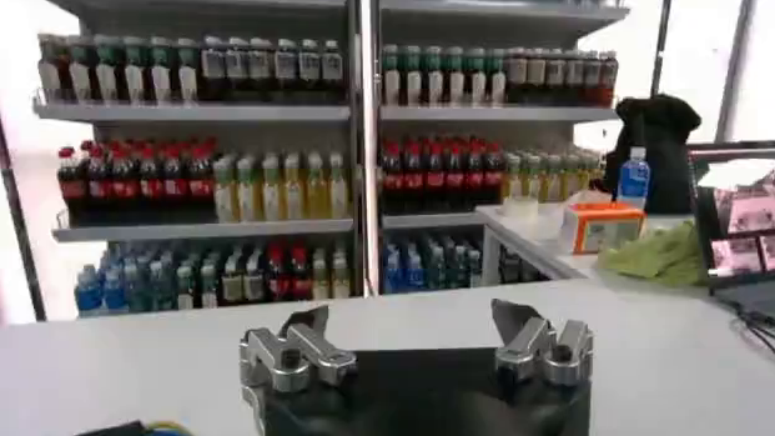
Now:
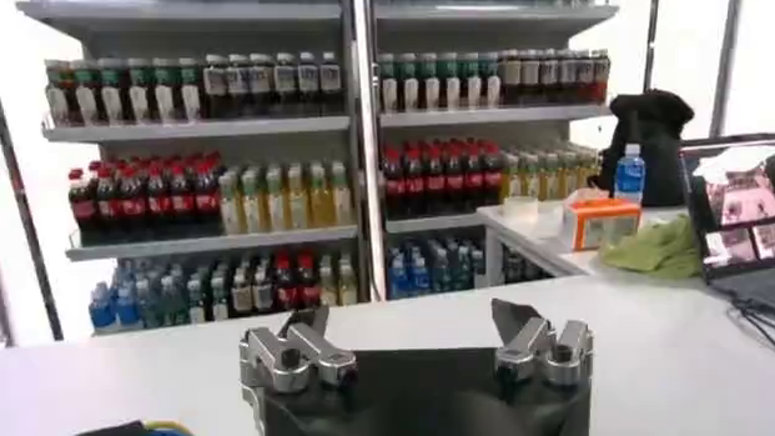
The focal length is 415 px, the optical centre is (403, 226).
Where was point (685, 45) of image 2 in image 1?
[694, 53]
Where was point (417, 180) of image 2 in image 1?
[416, 176]
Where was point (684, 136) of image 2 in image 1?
[691, 142]
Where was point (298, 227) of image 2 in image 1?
[293, 218]
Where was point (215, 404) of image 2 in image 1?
[187, 396]
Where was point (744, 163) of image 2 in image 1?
[753, 171]
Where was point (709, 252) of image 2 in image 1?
[714, 261]
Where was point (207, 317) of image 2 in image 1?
[196, 305]
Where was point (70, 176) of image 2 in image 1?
[60, 155]
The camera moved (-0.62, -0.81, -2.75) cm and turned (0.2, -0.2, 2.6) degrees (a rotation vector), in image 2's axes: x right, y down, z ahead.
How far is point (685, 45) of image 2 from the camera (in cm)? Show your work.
Match in image 1: (694, 53)
Lens distortion: small
Without the rotation = (694, 53) rotated by (-0.2, 0.2, -2.6) degrees = (688, 41)
Parallax in y = 41 - 45 = -4 px, too small to triangulate
Depth ≈ 215.9 cm
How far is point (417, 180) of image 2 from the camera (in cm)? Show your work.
Match in image 1: (416, 176)
Lens distortion: small
Without the rotation = (416, 176) rotated by (-0.2, 0.2, -2.6) degrees = (415, 177)
Parallax in y = 177 - 180 = -3 px, too small to triangulate
Depth ≈ 142.4 cm
